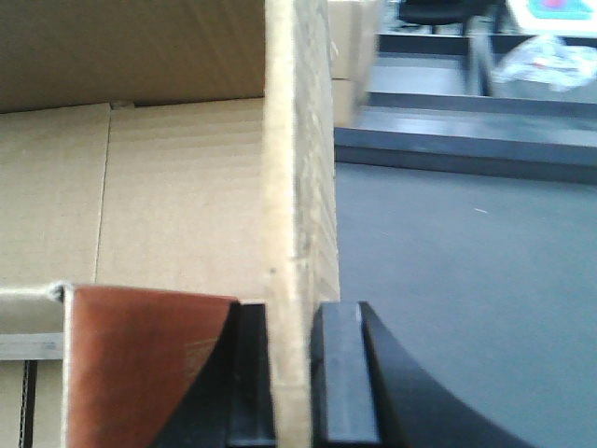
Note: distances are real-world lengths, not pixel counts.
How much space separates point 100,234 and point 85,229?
0.040 feet

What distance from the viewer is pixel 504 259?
28.71 inches

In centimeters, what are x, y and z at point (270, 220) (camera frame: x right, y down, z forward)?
(-0.5, 0.2, 7.9)

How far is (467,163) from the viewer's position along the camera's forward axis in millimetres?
857

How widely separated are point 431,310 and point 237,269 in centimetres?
44.6

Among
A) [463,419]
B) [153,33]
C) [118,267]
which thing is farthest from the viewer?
[118,267]

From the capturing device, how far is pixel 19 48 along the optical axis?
259 mm

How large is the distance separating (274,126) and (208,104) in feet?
0.806

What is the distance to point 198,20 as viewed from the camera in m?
0.222

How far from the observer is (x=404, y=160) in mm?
875

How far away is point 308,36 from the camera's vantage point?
113mm

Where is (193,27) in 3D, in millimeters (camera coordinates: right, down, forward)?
(-51, -89, 230)

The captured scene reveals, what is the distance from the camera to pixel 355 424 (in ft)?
0.240

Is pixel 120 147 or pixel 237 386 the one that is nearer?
pixel 237 386

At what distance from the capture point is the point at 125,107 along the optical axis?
32.6cm

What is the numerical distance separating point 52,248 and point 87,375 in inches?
9.24

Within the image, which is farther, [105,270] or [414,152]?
[414,152]

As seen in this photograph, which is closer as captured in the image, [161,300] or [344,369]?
[344,369]

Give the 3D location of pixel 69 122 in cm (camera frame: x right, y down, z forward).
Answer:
(-16.2, -6.1, 33.2)

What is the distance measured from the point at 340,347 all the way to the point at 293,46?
0.058 m

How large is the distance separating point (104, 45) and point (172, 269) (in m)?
0.134

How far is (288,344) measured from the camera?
0.244 feet

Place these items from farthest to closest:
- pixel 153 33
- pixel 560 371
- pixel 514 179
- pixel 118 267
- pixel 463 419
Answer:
pixel 514 179 → pixel 560 371 → pixel 118 267 → pixel 153 33 → pixel 463 419
